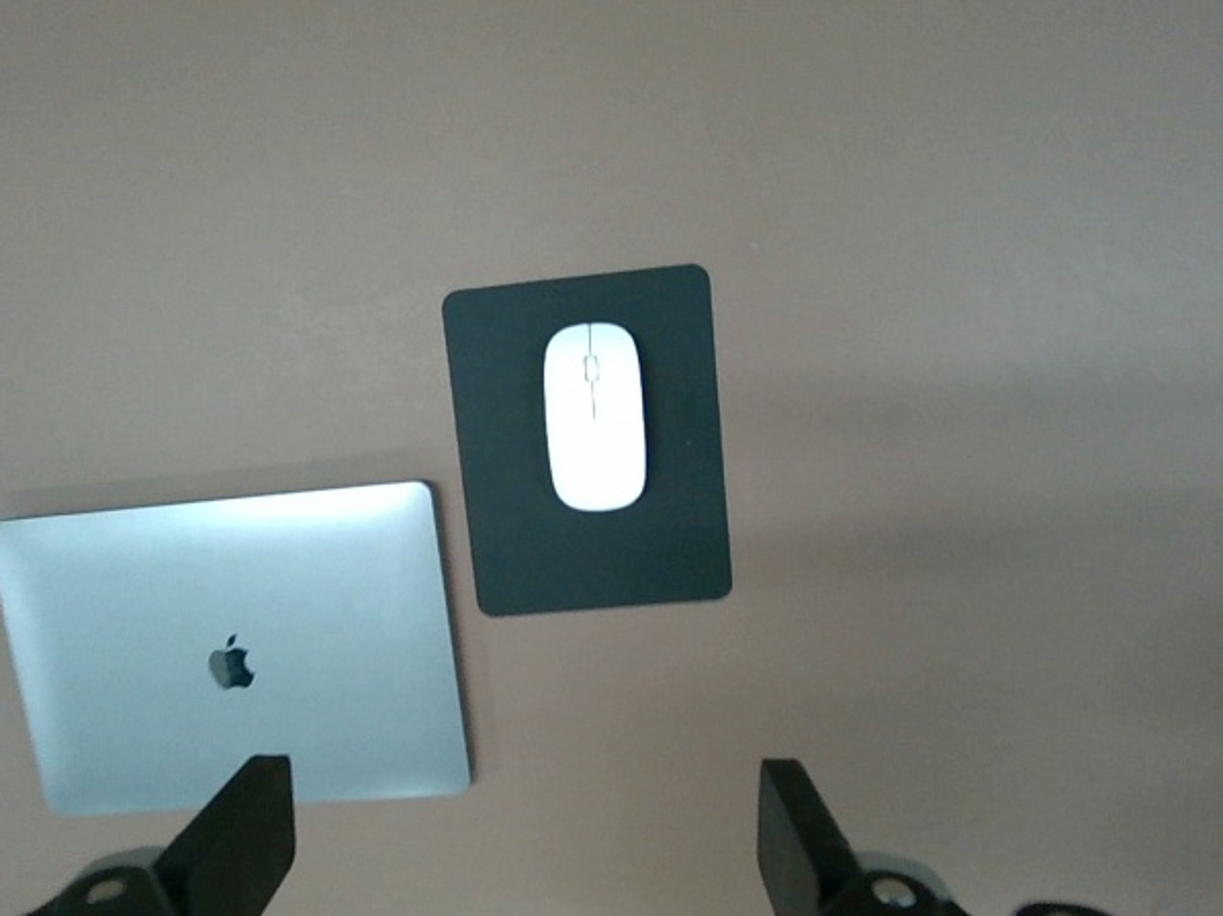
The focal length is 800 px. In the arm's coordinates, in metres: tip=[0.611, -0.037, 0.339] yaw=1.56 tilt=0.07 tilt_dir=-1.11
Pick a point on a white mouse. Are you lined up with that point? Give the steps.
White mouse: at (594, 369)
Where the gripper would land: (594, 531)
Error right in the picture: about 0.002 m
Error up in the picture: about 0.102 m
Picture right, in the arm's axes = (cos(yaw), sin(yaw)) = (cos(1.56), sin(1.56)) = (0.011, 1.000)
Picture up, in the arm's axes = (-sin(yaw), cos(yaw)) = (-1.000, 0.011)
Move = error right * picture right + error up * picture up = 0.002 * (0.011, 1.000) + 0.102 * (-1.000, 0.011) = (-0.102, 0.003) m
Goal = tip + move = (0.611, -0.037) + (-0.102, 0.003) = (0.509, -0.034) m
Length of the move = sqrt((-0.102)^2 + 0.003^2) = 0.102 m
Lined up (within 0.02 m)? 0.102 >= 0.02, so no
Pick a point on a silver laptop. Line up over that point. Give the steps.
Silver laptop: at (189, 638)
Where the gripper would land: (594, 531)
Error right in the picture: about -0.271 m
Error up in the picture: about -0.070 m
Picture right, in the arm's axes = (cos(yaw), sin(yaw)) = (cos(1.56), sin(1.56)) = (0.011, 1.000)
Picture up, in the arm's axes = (-sin(yaw), cos(yaw)) = (-1.000, 0.011)
Move = error right * picture right + error up * picture up = -0.271 * (0.011, 1.000) + (-0.070) * (-1.000, 0.011) = (0.067, -0.272) m
Goal = tip + move = (0.611, -0.037) + (0.067, -0.272) = (0.678, -0.309) m
Length of the move = sqrt(0.067^2 + (-0.272)^2) = 0.280 m
Lined up before moving (within 0.02 m)? 0.280 >= 0.02, so no
